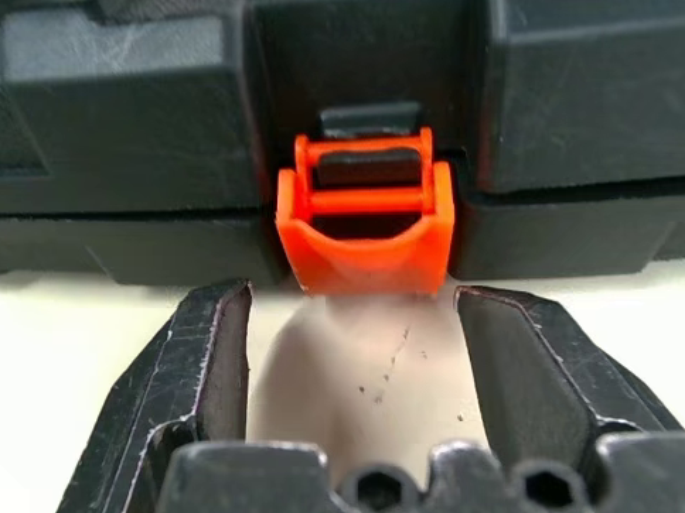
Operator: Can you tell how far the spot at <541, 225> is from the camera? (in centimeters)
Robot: 9.0
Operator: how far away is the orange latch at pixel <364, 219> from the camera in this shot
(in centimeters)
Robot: 9.1
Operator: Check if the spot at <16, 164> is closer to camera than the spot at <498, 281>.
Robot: Yep
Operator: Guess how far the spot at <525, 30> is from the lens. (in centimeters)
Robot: 6.9
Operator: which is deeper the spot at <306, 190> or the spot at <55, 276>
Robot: spot at <55, 276>
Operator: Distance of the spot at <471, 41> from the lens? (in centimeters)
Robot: 7.7
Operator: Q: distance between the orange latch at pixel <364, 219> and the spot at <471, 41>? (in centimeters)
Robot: 3.0
